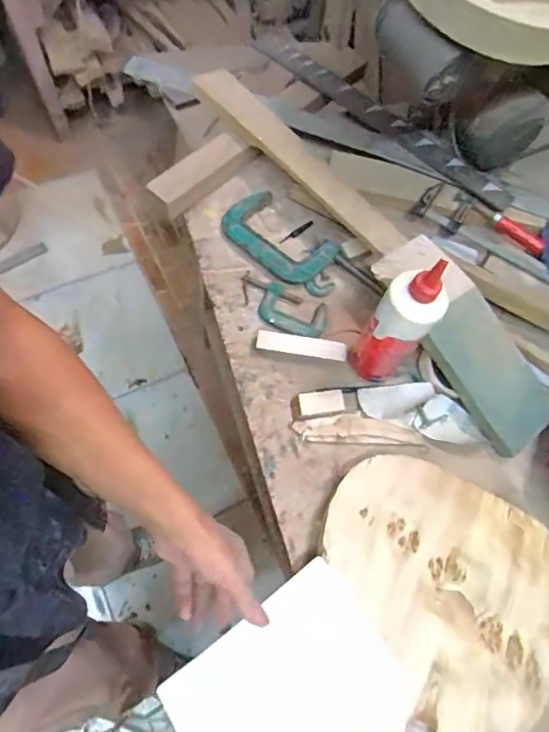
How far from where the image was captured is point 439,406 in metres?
0.66

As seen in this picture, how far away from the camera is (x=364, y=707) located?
48.7 centimetres

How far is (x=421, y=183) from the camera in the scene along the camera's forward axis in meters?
0.79

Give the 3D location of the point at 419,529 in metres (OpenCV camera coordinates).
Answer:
(0.163, 0.183, 0.567)

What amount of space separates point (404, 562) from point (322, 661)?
13.3 centimetres

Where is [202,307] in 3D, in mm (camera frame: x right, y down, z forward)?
(-203, -163, 1418)

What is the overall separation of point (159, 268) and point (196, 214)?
795 mm

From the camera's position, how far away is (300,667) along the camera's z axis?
0.51 m

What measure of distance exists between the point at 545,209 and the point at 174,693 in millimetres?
827

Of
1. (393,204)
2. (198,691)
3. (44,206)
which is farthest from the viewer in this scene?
(44,206)

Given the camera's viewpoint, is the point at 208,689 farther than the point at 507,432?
No

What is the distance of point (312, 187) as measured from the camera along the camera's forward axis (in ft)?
2.34

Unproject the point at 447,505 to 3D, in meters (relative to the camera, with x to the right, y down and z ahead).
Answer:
(0.200, 0.161, 0.585)

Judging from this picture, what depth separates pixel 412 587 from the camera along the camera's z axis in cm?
54.1

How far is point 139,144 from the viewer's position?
5.297 ft

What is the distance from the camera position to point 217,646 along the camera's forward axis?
0.52m

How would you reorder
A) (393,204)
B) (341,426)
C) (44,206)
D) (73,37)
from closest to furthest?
(341,426)
(393,204)
(73,37)
(44,206)

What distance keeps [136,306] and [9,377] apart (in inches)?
45.73

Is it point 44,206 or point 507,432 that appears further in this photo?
point 44,206

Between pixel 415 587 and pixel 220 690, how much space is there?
8.89 inches

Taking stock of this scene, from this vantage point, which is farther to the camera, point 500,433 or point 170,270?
point 170,270

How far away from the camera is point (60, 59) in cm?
135.4

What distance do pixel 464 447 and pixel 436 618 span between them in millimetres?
216
